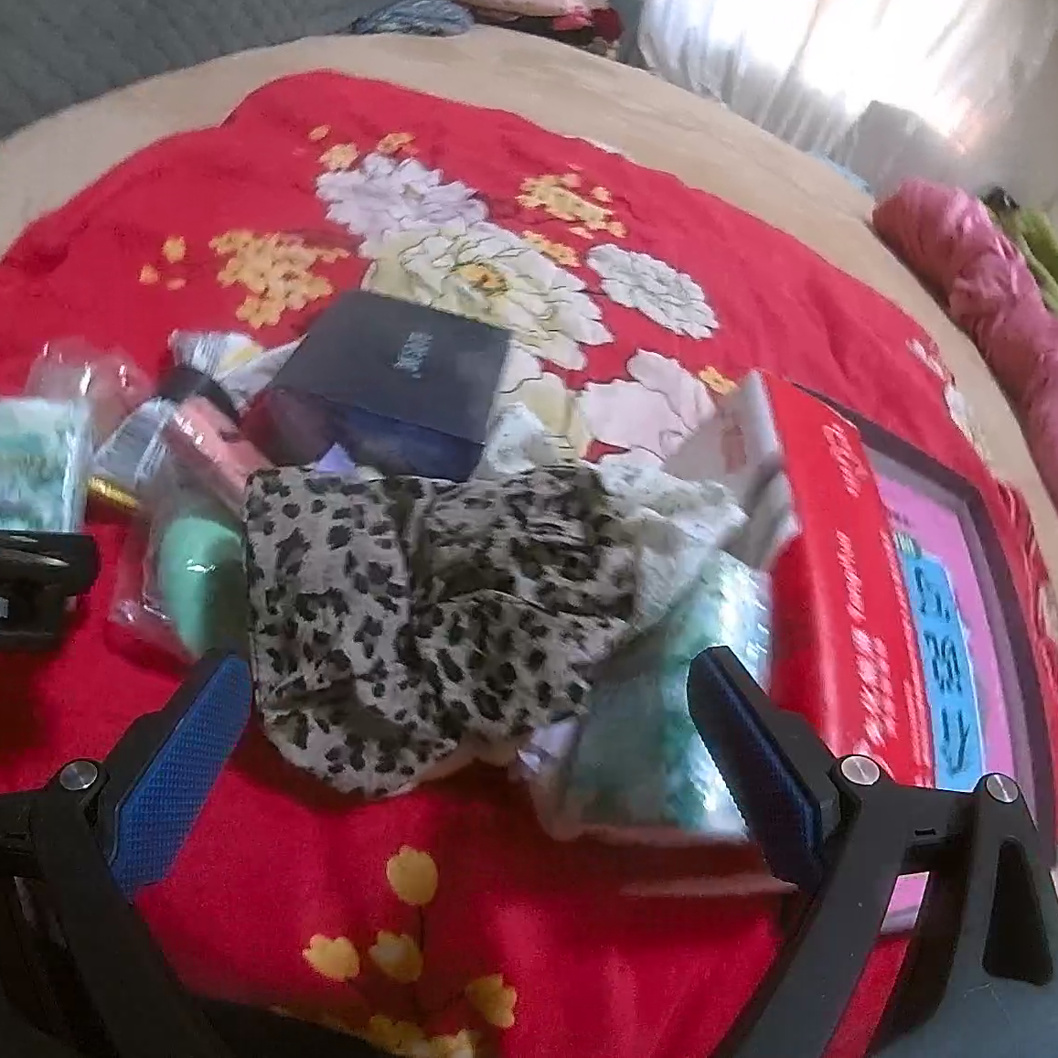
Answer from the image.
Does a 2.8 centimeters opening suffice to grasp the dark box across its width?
no

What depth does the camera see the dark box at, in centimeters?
That's 18.5 centimeters.

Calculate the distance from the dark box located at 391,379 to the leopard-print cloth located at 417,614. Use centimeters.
Just about 8.3 centimeters.

